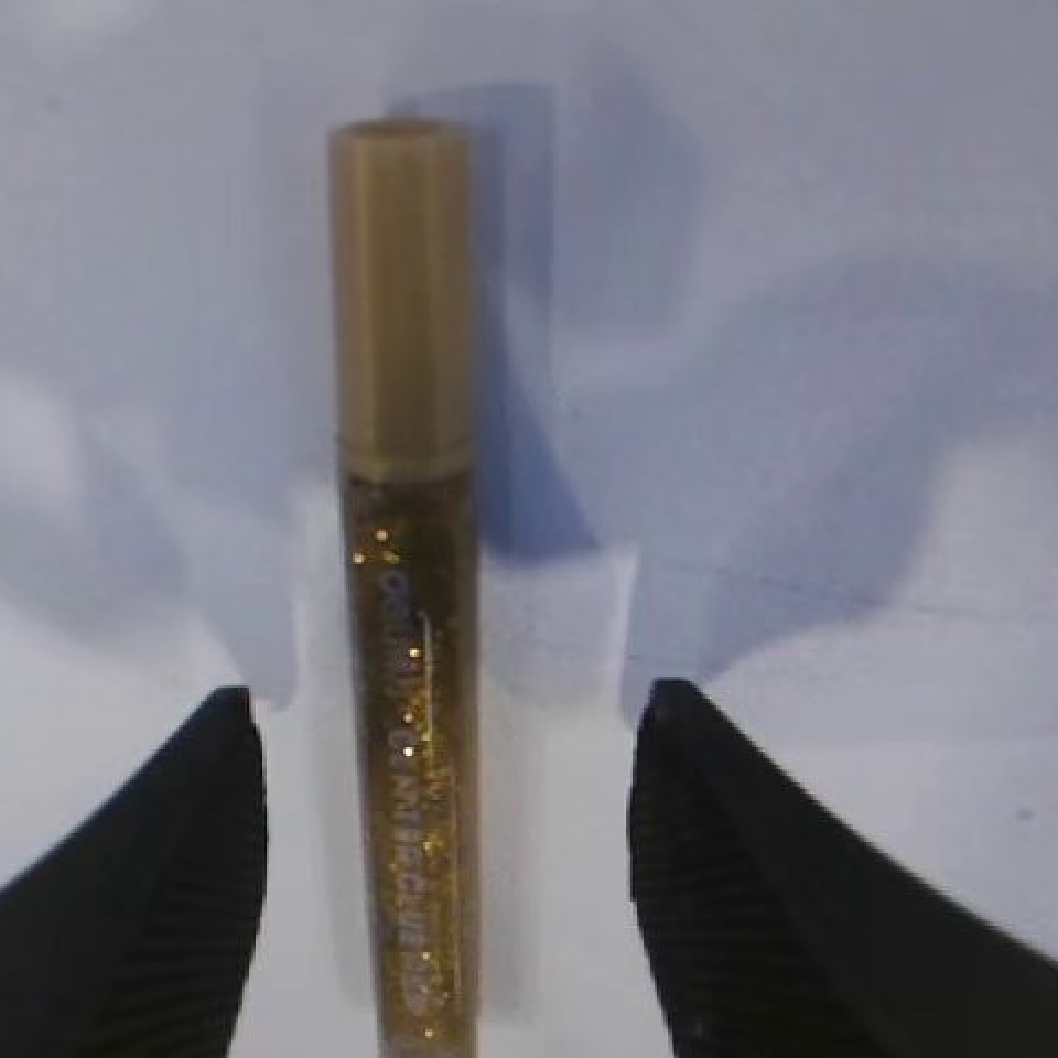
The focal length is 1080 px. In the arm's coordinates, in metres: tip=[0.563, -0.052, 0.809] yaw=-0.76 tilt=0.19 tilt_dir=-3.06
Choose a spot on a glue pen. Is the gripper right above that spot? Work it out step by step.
Glue pen: at (408, 640)
Spot straight below the gripper: (441, 713)
Gap right in the image ≈ -0.003 m
Gap up in the image ≈ 0.011 m
Image right, in the arm's axes = (cos(yaw), sin(yaw)) = (cos(-0.76), sin(-0.76)) = (0.725, -0.689)
Image up, in the arm's axes = (-sin(yaw), cos(yaw)) = (0.689, 0.725)
Move = gap right × image right + gap up × image up = -0.003 × (0.725, -0.689) + 0.011 × (0.689, 0.725) = (0.005, 0.010) m
New position = tip + move = (0.563, -0.052) + (0.005, 0.010) = (0.568, -0.042) m
Distance to move = √(0.005² + 0.010²) = 0.011 m
Lined up (within 0.02 m)? 0.011 < 0.02, so yes
